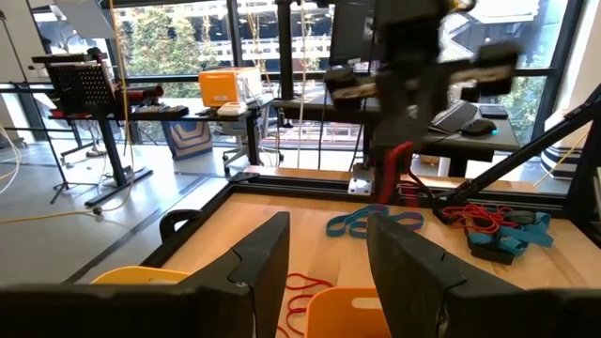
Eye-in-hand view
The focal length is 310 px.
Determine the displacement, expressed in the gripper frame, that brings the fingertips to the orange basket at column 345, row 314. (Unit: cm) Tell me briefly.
3.5cm to the right, 20.6cm down and 16.4cm forward from the fingertips.
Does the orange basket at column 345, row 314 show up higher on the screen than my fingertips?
No.
